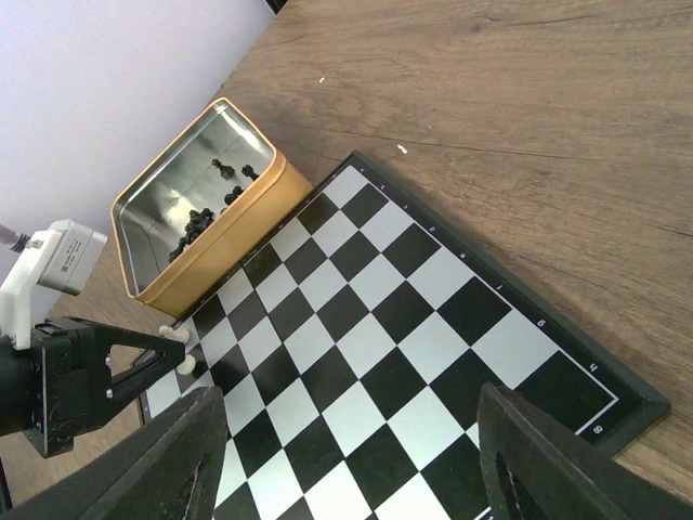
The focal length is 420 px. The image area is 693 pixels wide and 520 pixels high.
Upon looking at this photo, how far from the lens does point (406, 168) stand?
349 millimetres

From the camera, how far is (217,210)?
458 millimetres

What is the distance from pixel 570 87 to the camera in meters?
0.305

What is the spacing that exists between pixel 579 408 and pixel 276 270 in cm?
23.1

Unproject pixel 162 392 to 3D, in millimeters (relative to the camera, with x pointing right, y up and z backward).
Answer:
(-148, -108, -343)

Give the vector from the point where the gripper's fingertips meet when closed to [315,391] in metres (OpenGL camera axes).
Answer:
(-0.020, -0.050, -0.175)

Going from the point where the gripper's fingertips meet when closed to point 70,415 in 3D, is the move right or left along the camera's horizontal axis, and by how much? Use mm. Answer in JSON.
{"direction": "left", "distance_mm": 157}

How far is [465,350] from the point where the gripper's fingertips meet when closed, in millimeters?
155

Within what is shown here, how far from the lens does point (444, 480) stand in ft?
0.686

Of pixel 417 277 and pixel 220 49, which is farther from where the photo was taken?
pixel 220 49

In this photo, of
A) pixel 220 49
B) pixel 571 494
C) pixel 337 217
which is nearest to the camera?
pixel 571 494

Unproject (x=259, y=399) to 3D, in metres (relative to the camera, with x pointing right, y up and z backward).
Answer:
(-0.059, -0.096, -0.290)

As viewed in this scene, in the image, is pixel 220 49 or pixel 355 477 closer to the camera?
pixel 355 477

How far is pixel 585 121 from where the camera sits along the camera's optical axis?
285 mm

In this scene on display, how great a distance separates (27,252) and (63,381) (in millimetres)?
79

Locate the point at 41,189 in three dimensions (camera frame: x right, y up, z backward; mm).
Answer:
(-410, 96, -566)

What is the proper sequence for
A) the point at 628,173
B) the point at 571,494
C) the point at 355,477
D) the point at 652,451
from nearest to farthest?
the point at 571,494 → the point at 652,451 → the point at 355,477 → the point at 628,173

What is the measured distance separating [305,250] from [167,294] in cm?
13.1

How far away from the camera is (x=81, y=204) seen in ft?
1.983

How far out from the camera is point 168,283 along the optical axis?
35.9cm

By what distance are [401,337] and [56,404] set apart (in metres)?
0.197

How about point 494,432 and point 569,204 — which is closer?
point 494,432

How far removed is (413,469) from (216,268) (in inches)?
9.37

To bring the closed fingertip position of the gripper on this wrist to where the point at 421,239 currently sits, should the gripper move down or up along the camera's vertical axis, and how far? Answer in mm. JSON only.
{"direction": "up", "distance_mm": 48}

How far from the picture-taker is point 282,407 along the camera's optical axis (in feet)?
0.911

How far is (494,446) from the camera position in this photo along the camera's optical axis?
0.089 meters

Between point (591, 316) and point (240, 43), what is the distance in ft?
2.249
